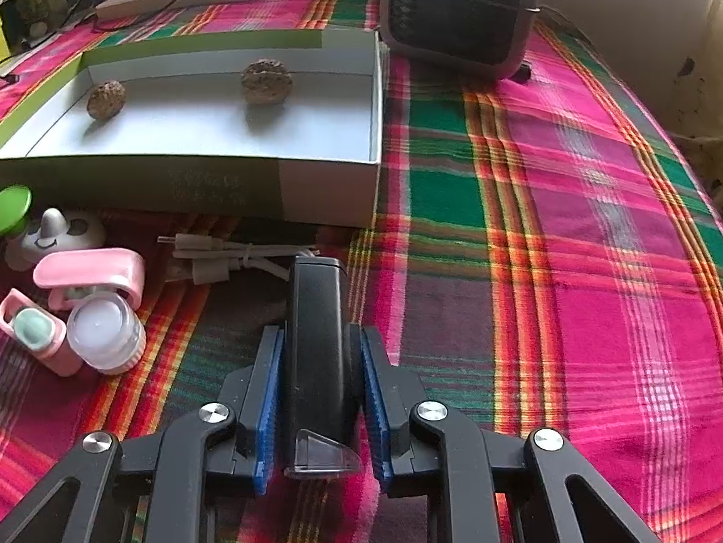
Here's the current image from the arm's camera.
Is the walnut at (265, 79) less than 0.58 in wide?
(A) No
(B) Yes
(A)
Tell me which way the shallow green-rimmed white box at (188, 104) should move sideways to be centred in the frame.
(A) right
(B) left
(A)
